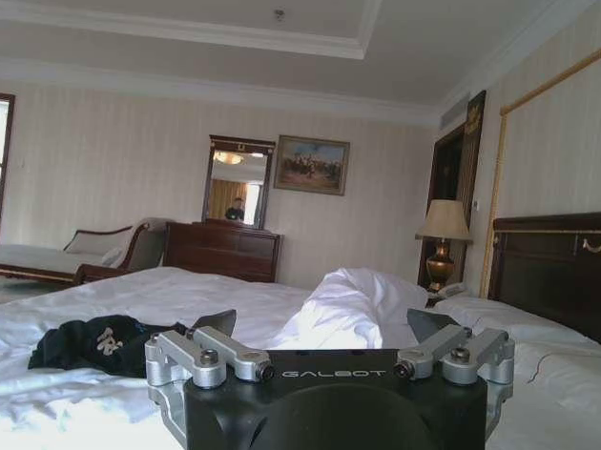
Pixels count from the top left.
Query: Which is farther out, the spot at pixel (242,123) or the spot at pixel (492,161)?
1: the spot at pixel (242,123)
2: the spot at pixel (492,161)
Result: 1
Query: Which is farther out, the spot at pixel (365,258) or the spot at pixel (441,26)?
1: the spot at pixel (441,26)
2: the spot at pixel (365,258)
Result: 2
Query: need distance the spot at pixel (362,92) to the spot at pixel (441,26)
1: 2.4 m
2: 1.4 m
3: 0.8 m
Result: 2
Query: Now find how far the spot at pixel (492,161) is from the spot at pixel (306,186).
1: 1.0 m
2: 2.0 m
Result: 2
